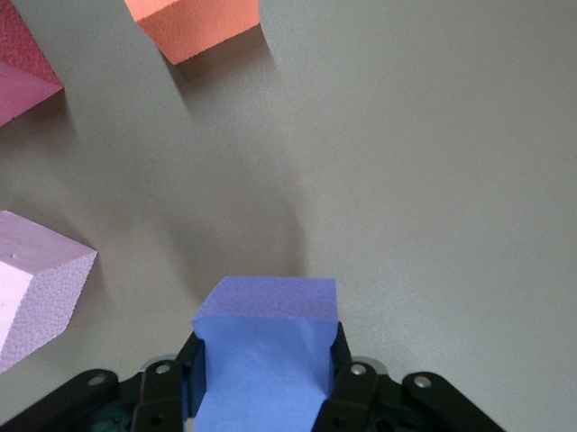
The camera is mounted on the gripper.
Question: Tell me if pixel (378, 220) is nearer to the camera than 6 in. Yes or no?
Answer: No

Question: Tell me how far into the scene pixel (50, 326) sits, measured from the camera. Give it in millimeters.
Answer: Looks like 207 mm.

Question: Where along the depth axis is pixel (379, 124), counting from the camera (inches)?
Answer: It's 8.7 in away.

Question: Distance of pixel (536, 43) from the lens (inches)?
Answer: Its depth is about 8.6 in.

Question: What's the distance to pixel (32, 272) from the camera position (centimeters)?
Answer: Close to 17.1 cm.

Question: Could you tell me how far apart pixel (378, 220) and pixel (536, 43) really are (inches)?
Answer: Just about 5.8 in.

